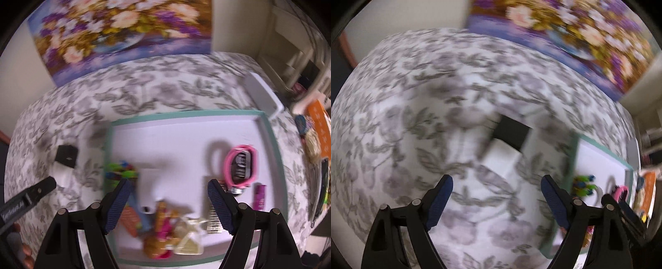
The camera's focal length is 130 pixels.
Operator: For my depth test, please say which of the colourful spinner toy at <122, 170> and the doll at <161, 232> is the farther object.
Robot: the colourful spinner toy
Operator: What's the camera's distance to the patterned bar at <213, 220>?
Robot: 14.6 centimetres
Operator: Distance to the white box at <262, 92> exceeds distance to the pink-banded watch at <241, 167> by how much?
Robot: 4.3 centimetres
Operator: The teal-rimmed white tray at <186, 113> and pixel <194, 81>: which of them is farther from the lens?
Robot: pixel <194, 81>
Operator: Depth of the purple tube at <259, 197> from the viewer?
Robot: 15.4 centimetres
